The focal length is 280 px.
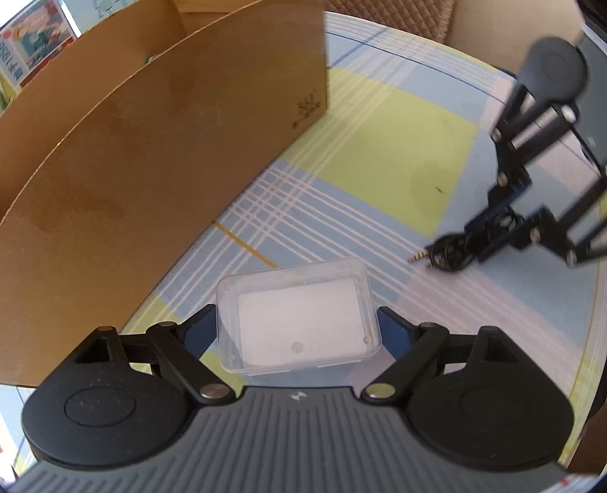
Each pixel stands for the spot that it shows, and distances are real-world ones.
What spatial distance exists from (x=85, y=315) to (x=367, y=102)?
0.954 feet

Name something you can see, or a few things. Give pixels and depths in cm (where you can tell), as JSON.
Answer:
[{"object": "cable", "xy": [452, 254]}, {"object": "clear plastic case", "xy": [296, 319]}, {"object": "brown cardboard box", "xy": [152, 152], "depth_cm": 11.9}, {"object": "checked tablecloth", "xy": [379, 152], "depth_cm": 22.1}]

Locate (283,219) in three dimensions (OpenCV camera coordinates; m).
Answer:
(-0.013, -0.016, 0.202)

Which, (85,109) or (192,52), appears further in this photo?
(85,109)

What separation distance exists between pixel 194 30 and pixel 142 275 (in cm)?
28.0

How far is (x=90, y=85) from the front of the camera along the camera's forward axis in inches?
7.86

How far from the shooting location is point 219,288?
0.15 m

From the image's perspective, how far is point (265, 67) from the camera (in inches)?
5.79

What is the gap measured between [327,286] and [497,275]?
12.9 cm

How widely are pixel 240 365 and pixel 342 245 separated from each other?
10.3cm

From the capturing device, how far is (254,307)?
14.2 centimetres

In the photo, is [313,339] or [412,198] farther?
[412,198]

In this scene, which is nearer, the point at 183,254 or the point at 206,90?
the point at 206,90

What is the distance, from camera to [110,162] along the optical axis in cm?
10.1

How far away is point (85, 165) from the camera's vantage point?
0.09 m

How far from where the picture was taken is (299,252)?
190 millimetres

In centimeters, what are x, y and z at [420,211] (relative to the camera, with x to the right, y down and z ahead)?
(8.7, -2.2, 19.5)

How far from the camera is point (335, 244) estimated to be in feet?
0.62
